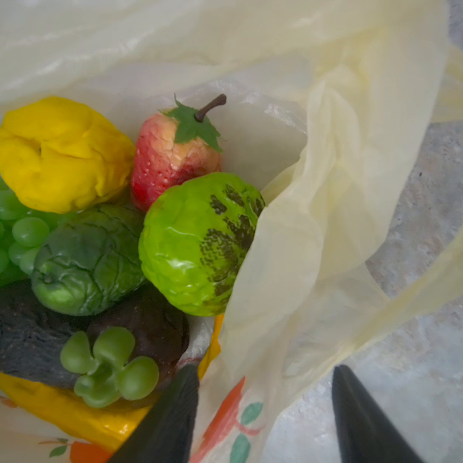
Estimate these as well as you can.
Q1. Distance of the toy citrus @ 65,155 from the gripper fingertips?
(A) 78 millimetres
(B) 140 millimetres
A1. (B) 140 millimetres

